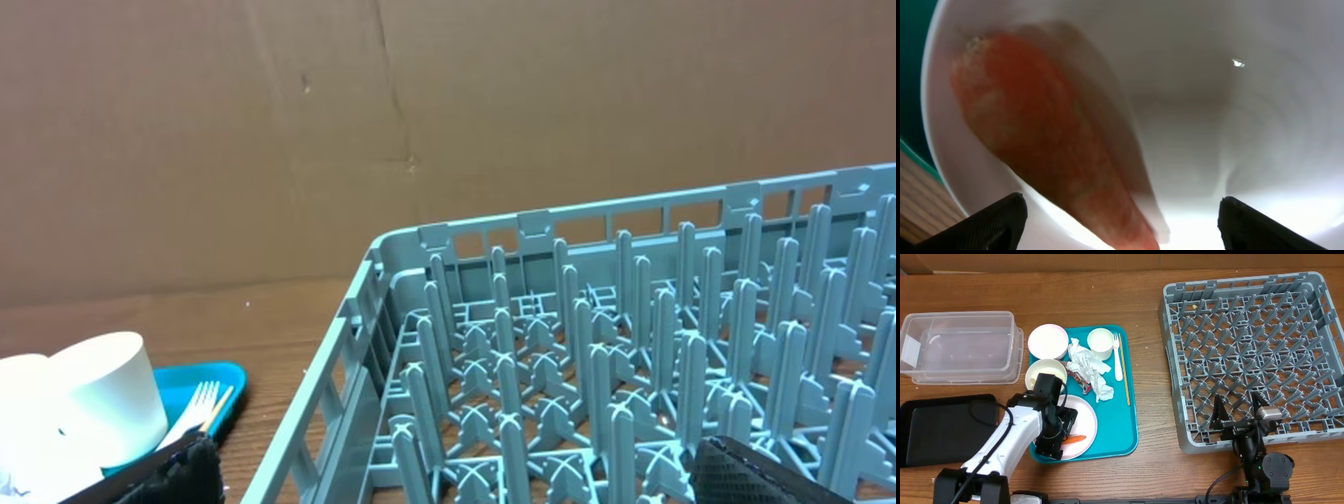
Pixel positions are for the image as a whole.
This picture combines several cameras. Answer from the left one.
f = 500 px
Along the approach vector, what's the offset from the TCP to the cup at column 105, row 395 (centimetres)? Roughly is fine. 21 centimetres
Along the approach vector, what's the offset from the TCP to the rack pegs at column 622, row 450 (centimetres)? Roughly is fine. 11 centimetres
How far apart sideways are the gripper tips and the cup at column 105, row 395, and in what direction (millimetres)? 248 millimetres to the left
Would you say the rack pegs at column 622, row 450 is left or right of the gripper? Right
